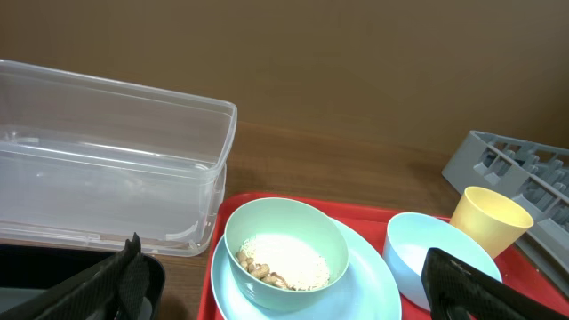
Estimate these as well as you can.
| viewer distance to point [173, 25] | 19.6 in. |
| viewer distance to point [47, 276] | 8.9 in. |
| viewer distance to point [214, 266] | 10.4 in. |
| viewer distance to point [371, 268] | 12.3 in. |
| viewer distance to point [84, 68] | 20.6 in. |
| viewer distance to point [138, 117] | 15.6 in. |
